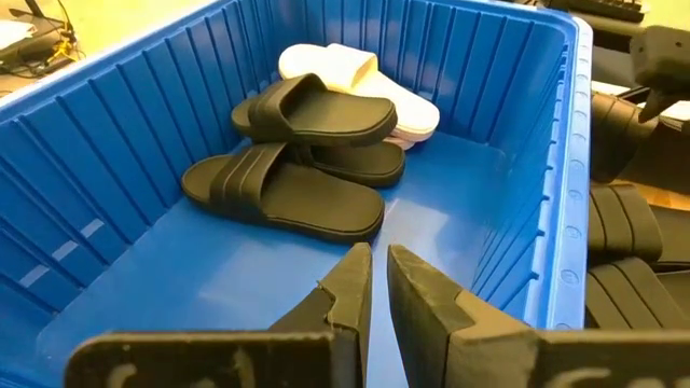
Which sits in front relative to the camera, the spot at pixel (341, 318) or the spot at pixel (402, 306)?
a: the spot at pixel (341, 318)
b: the spot at pixel (402, 306)
Answer:
a: the spot at pixel (341, 318)
Which sits in front relative to the camera, the spot at pixel (166, 144) or the spot at pixel (35, 140)?
a: the spot at pixel (166, 144)
b: the spot at pixel (35, 140)
Answer:
b: the spot at pixel (35, 140)
Does the gap between the lens and the spot at pixel (588, 315) exceed 200 millimetres?
a: No
b: Yes
Answer:
b: Yes
Could you tell me how far apart the spot at pixel (166, 144) and the spot at pixel (35, 140) really are?
a: 937 millimetres
b: 490 millimetres
c: 257 millimetres
d: 134 millimetres
Answer:
d: 134 millimetres
